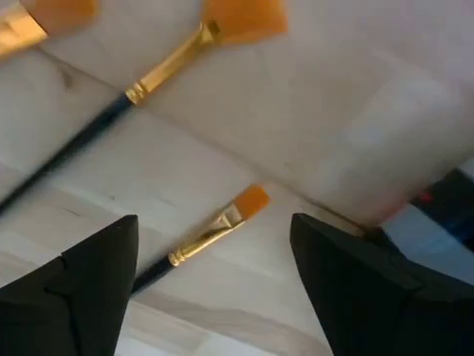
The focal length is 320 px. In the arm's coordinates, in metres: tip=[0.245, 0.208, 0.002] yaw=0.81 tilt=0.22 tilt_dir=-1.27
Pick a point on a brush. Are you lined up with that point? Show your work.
Brush: pixel (213, 232)
Where the gripper would land: (223, 209)
Offset right in the picture ≈ -0.003 m
Offset up in the picture ≈ -0.011 m
Picture right, in the arm's axes = (cos(yaw), sin(yaw)) = (cos(0.81), sin(0.81)) = (0.689, 0.724)
Picture up, in the arm's axes = (-sin(yaw), cos(yaw)) = (-0.724, 0.689)
Move = offset right * picture right + offset up * picture up = -0.003 * (0.689, 0.724) + (-0.011) * (-0.724, 0.689) = (0.006, -0.010) m
Goal = tip + move = (0.245, 0.208) + (0.006, -0.010) = (0.251, 0.198) m
Length of the move = sqrt(0.006^2 + (-0.010)^2) = 0.012 m
Lined up (within 0.02 m)? 0.012 < 0.02, so yes
